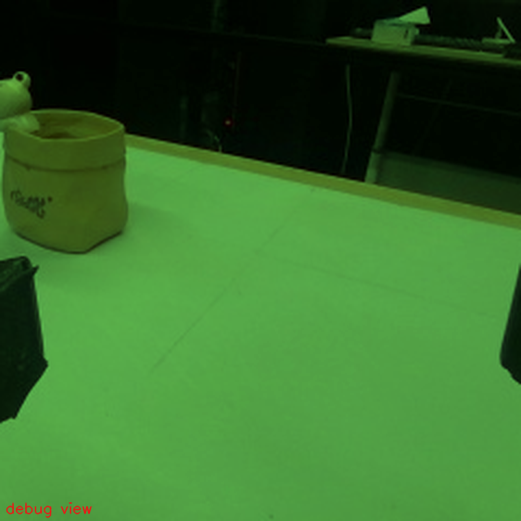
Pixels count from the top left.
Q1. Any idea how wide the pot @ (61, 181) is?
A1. 7.8 cm

